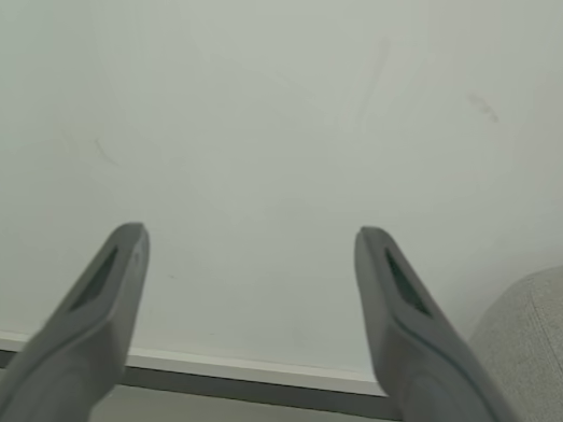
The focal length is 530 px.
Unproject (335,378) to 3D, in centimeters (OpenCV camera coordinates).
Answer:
(6.9, 22.1, 70.2)

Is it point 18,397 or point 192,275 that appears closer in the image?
point 18,397

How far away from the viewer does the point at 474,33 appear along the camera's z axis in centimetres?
50.4

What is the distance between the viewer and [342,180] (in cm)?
58.8

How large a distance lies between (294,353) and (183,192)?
265mm

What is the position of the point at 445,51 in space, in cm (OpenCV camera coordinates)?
(15.6, -15.4, 51.4)

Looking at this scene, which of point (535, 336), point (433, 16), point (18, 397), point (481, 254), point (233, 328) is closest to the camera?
point (18, 397)

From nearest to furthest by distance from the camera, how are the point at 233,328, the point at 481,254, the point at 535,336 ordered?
1. the point at 535,336
2. the point at 481,254
3. the point at 233,328

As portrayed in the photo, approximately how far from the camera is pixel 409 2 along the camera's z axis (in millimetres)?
501

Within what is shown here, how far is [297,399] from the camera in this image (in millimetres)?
736

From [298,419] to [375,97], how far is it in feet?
1.468

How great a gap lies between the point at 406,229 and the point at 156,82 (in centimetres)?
32.2

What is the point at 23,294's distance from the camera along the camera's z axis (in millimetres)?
738

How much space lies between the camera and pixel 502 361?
0.416m

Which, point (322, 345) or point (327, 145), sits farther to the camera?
point (322, 345)

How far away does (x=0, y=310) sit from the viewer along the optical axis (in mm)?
759

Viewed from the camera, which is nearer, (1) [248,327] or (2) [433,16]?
(2) [433,16]

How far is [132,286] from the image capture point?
0.095 meters

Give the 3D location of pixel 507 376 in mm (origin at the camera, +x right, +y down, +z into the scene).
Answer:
(167, 123, 399)

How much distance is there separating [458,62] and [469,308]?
28.9cm

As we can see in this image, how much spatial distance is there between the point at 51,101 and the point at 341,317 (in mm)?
436

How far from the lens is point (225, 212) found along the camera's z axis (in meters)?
0.630

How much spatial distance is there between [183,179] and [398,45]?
280 mm
